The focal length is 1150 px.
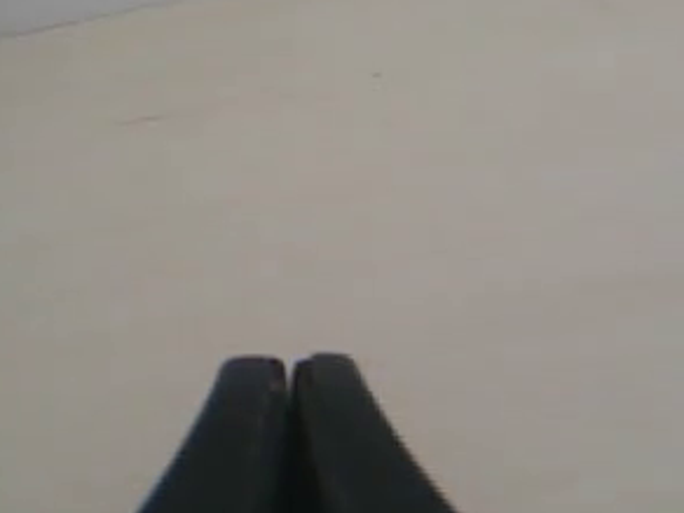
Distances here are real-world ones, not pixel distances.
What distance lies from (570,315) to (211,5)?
0.342 metres

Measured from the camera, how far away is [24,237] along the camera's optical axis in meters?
0.503

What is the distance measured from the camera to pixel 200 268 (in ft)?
1.522

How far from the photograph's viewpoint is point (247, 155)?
52.7 centimetres

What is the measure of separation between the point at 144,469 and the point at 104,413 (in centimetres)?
3.3

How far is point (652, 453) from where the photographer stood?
14.07 inches

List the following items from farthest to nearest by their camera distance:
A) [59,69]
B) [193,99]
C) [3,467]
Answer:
[59,69], [193,99], [3,467]

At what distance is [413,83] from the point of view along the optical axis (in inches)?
21.85

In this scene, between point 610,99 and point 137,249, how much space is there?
8.57 inches

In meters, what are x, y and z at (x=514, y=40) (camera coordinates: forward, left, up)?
(0.573, -0.086, 0.107)

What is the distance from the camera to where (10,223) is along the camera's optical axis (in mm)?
513

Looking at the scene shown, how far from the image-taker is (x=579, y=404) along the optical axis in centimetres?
37.7

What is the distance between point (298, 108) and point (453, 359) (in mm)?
194

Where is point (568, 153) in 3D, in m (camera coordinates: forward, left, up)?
(0.488, -0.094, 0.043)

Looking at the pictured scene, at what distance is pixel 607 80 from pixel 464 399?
0.207 metres

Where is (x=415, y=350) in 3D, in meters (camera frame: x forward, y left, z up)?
(0.407, -0.025, -0.032)

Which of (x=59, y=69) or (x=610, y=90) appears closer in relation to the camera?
(x=610, y=90)

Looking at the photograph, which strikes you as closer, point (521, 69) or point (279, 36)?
point (521, 69)

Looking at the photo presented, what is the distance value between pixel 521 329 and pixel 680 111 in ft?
0.493

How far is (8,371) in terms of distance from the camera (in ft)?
1.421

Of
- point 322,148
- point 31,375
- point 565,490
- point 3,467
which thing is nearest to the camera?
point 565,490

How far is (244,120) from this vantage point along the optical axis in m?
0.553

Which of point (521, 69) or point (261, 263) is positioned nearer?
point (261, 263)
